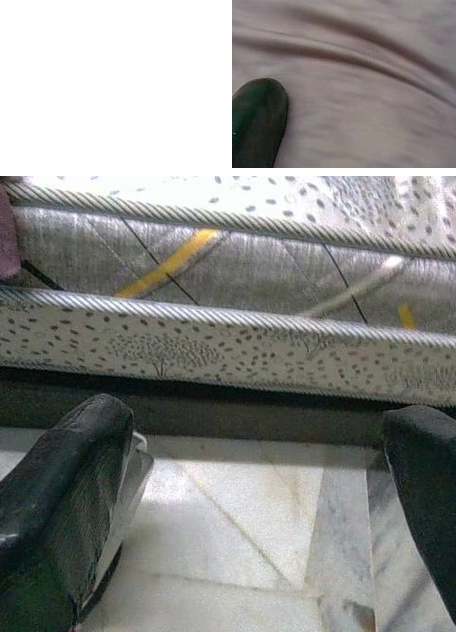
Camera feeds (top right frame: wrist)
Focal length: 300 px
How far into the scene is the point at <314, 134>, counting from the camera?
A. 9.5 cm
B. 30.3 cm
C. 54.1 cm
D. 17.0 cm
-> A
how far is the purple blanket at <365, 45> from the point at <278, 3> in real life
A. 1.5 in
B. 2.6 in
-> A
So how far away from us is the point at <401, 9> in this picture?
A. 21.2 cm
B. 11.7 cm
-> B
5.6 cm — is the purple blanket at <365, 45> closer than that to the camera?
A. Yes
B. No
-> B
